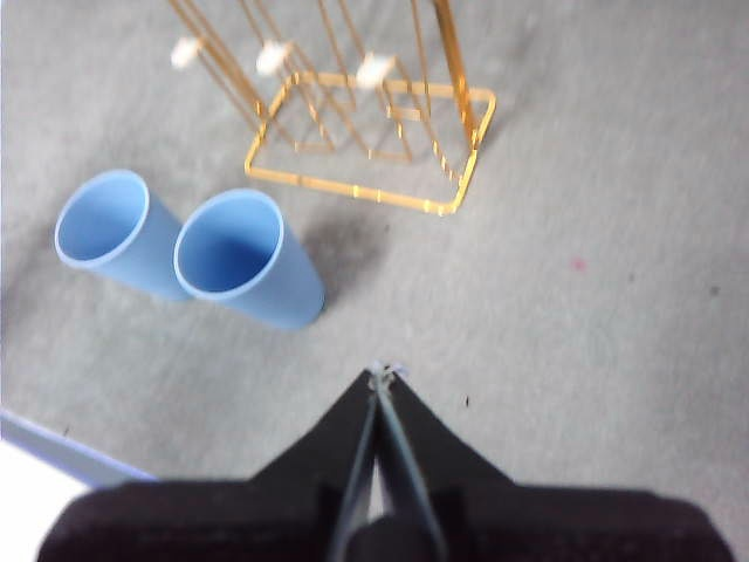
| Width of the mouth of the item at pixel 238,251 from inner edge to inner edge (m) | 0.08 |
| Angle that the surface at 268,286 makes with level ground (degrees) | 86 |
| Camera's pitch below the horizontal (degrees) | 61 |
